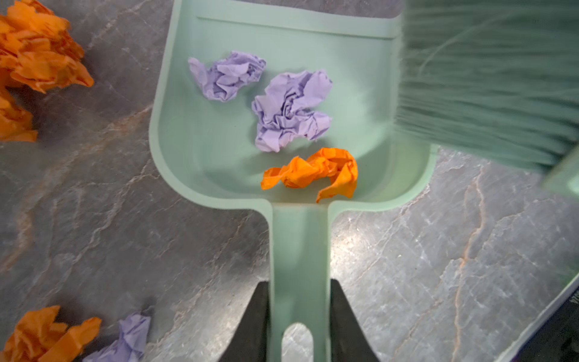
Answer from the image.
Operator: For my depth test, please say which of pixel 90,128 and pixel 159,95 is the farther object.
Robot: pixel 90,128
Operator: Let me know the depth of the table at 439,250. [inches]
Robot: approx. 6.7 in
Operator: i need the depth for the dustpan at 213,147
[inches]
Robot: approx. 4.7 in
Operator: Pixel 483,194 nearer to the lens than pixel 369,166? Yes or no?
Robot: no
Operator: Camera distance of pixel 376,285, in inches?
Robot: approx. 6.2 in
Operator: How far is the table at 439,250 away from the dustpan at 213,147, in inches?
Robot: approx. 7.5 in
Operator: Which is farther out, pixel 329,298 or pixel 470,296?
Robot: pixel 470,296
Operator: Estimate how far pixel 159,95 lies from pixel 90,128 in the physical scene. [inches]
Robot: approx. 2.7 in
